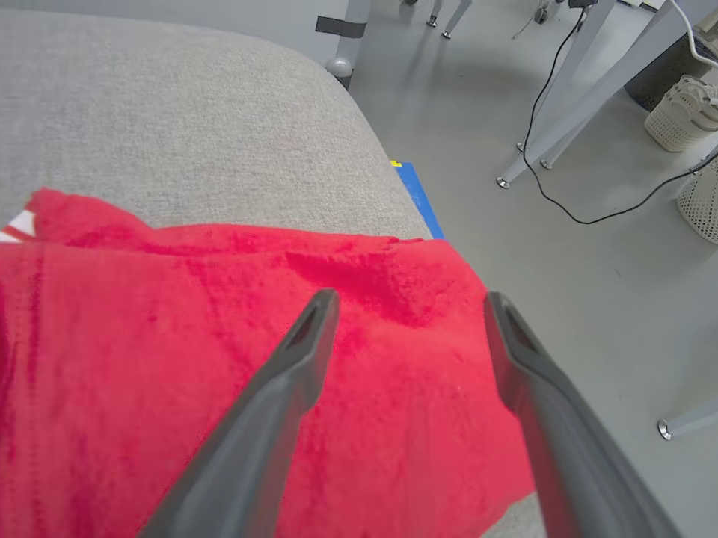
Along the viewing direction, how far away is the spot at (602, 193)? (in inches) Format: JSON Answer: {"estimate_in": 48.2}
the depth at the spot at (263, 114)? (in inches) Format: JSON Answer: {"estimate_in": 11.1}
Say which is nearer to the lens: the spot at (322, 104) or the spot at (545, 178). Format: JSON Answer: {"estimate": "spot at (322, 104)"}
From the camera, how far is the spot at (535, 362)? (in inches) Format: JSON Answer: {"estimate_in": 3.1}
How far is the spot at (550, 215) from me, looking through this camera? (in inches) Format: JSON Answer: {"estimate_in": 42.5}
Distance, the spot at (535, 362) to the spot at (602, 193)? (in inches) Format: JSON Answer: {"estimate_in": 56.9}
